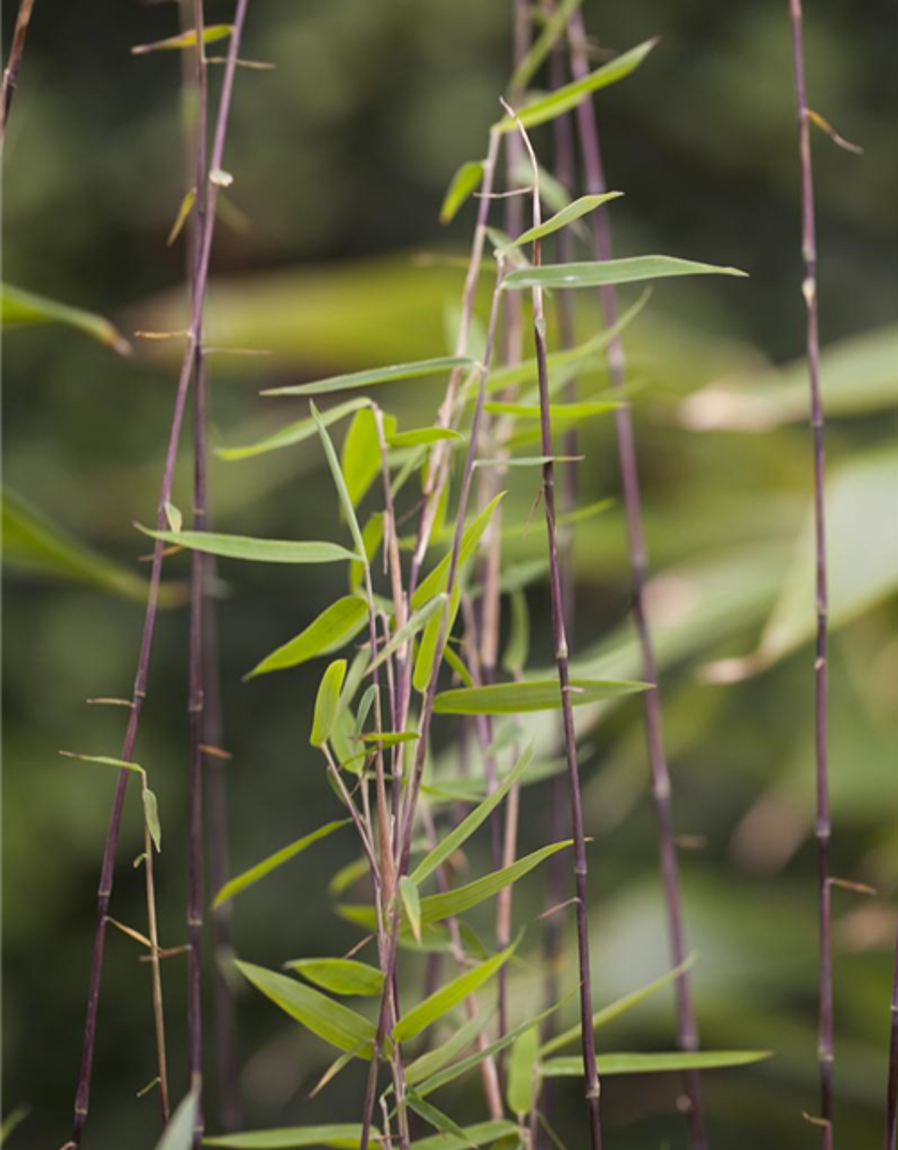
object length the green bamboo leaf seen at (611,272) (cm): 8.2
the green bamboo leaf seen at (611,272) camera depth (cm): 65.2
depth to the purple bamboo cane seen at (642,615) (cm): 80.2
